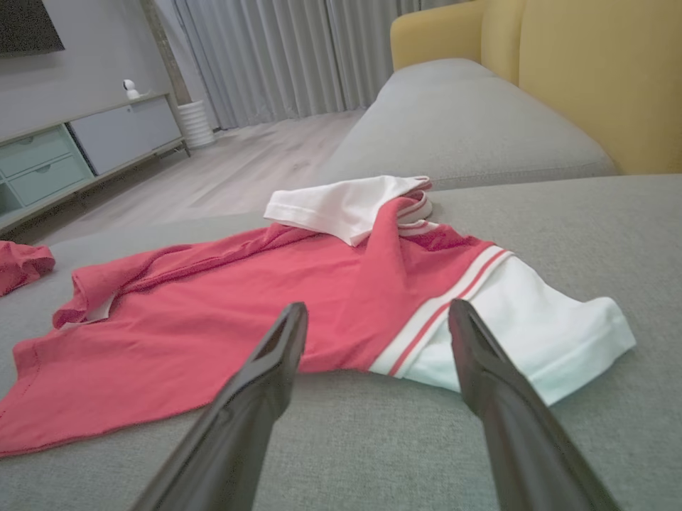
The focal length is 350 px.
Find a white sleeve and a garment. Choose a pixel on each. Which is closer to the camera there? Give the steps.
White sleeve: at (332, 210), depth ≈ 33.4 cm
Garment: at (131, 367), depth ≈ 24.6 cm
Comparison: 24.6 < 33.4
Closer to the camera: garment
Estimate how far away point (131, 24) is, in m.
2.673
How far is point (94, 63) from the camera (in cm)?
237.6
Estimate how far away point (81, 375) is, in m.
0.248
